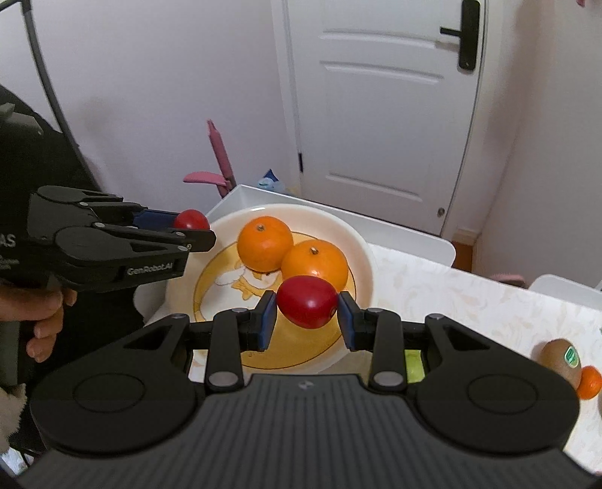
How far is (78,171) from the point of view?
1.337 ft

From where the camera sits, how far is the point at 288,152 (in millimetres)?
1374

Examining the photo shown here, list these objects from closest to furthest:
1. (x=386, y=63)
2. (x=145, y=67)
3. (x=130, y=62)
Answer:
(x=130, y=62)
(x=145, y=67)
(x=386, y=63)

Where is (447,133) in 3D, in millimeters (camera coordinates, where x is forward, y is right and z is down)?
(954, 564, -396)

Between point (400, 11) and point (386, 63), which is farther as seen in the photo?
point (386, 63)

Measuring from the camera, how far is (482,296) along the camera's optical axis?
9.83 inches

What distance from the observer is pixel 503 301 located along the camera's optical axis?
0.791 feet

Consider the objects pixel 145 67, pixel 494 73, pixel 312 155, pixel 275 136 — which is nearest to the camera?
pixel 145 67

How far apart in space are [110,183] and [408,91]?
1041 mm

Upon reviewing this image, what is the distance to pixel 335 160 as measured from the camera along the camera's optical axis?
1.304 meters

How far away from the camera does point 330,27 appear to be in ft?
2.847

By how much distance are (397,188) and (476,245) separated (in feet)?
1.611

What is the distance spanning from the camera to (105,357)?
5.5 cm

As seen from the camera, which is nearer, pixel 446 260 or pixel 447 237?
pixel 446 260

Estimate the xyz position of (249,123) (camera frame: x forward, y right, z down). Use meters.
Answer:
(1.042, -0.218, -0.440)

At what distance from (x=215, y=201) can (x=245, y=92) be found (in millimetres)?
434

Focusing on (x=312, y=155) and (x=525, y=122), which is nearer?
(x=525, y=122)

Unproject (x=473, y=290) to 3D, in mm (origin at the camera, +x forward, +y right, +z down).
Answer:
(256, 181, 60)

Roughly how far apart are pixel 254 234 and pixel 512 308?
0.287 m

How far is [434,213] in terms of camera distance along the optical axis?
124.1cm

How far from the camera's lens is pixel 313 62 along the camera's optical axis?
1.007m

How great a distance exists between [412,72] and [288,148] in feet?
2.352

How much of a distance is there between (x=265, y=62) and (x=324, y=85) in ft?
0.874
